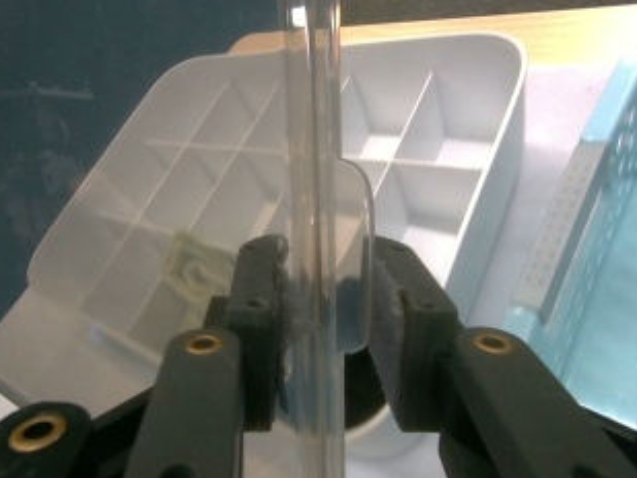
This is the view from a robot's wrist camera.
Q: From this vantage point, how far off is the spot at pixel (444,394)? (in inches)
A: 3.0 in
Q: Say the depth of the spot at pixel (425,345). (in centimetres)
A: 7.7 cm
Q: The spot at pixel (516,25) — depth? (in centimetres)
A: 38.8 cm
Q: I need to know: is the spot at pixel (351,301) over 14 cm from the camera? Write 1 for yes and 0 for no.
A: 0
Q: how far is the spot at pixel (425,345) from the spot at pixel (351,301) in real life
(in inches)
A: 0.8 in
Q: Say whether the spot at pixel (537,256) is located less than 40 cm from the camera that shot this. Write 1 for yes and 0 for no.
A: 1
